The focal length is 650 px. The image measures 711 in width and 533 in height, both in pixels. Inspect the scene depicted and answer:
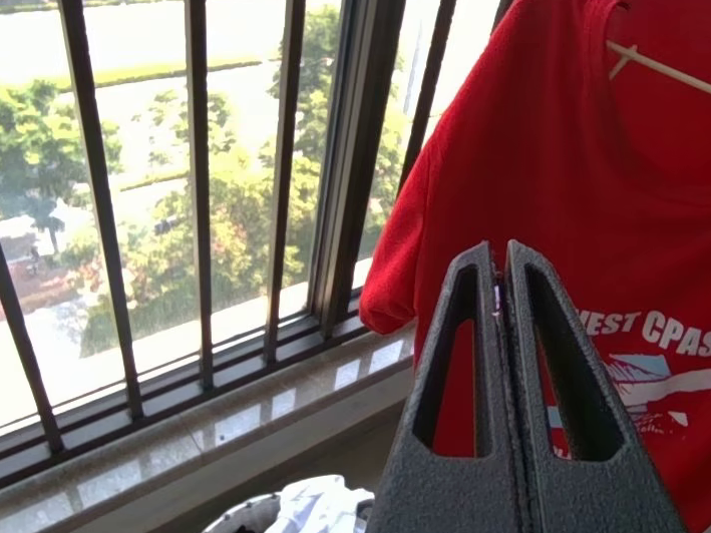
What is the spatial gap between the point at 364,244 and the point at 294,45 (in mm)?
534

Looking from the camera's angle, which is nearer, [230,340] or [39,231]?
[39,231]

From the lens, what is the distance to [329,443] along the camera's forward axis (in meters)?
1.549

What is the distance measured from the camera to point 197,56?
0.956 meters

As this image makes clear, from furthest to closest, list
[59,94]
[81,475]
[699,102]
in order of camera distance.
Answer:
[81,475] > [59,94] > [699,102]

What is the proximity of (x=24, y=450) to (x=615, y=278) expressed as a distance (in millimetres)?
1126

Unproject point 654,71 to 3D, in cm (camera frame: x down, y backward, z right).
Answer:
(-13.8, -44.6, 21.0)

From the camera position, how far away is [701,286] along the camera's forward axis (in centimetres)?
48.7

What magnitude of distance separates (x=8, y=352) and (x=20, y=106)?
1.402ft

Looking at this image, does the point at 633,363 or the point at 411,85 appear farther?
the point at 411,85

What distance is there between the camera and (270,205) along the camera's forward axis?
1.247 meters

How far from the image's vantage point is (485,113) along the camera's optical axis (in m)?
0.487

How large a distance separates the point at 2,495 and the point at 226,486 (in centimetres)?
40.9

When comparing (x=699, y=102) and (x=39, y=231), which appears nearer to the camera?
(x=699, y=102)

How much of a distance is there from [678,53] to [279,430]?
1205mm

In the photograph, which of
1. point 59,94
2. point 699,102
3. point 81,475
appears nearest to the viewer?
point 699,102

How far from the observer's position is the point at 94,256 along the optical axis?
43.23 inches

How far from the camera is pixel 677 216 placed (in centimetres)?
46.8

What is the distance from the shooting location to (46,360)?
3.840 feet

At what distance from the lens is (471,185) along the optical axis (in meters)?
0.509

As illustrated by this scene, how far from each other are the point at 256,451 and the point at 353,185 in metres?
0.612

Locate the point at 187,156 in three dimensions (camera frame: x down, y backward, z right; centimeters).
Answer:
(-17.1, -108.1, -26.1)

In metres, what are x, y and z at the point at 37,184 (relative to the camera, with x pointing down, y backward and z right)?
(-0.112, -0.978, -0.437)
